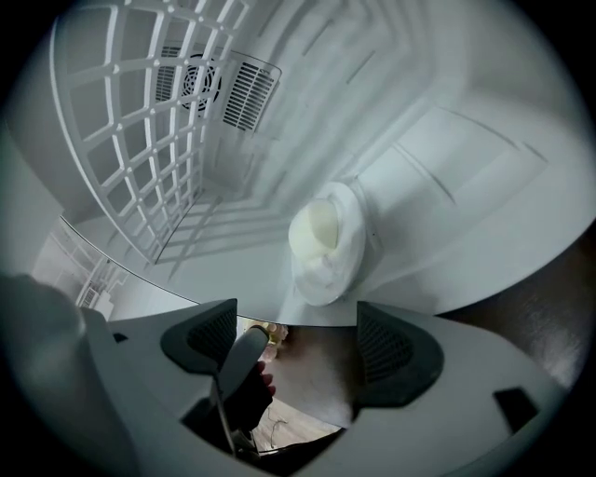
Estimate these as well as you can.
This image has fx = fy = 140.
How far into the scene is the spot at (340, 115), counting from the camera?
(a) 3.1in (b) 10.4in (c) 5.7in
c
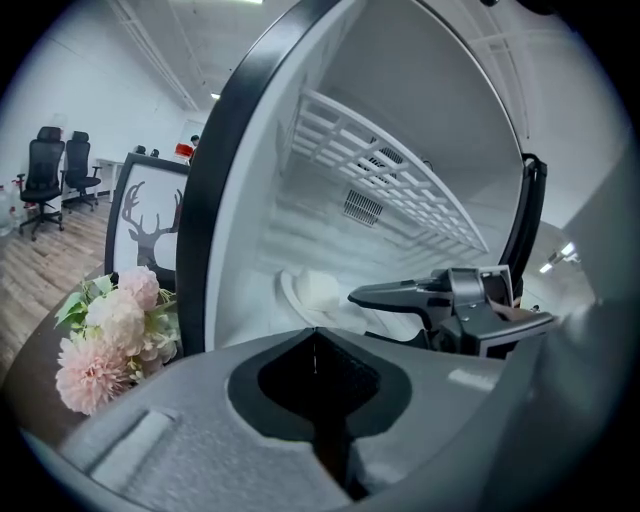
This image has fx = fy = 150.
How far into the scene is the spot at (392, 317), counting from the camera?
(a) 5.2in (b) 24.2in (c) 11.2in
c
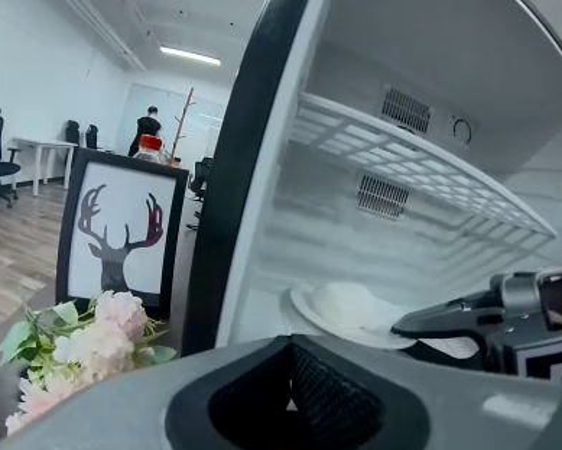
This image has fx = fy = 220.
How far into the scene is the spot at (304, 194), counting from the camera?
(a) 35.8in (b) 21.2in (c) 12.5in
c
